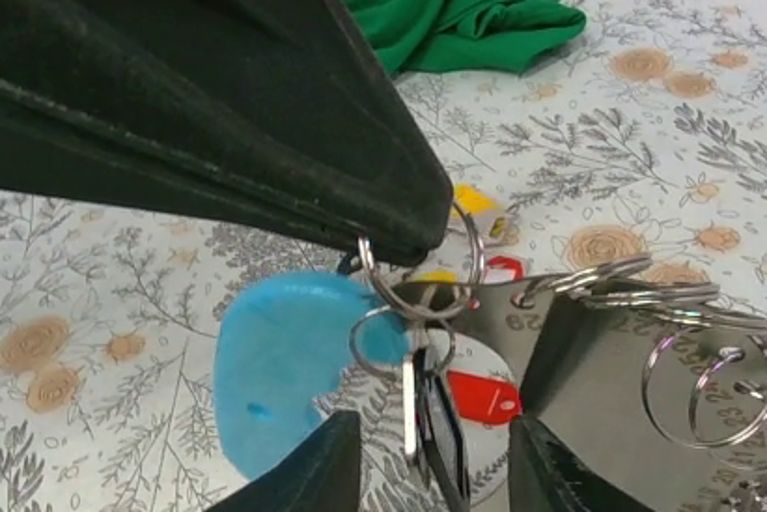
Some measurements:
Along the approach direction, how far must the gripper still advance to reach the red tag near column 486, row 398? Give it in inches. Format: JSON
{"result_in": 4.0}
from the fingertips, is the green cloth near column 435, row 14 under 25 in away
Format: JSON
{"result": true}
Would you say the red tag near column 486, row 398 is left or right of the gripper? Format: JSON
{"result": "right"}
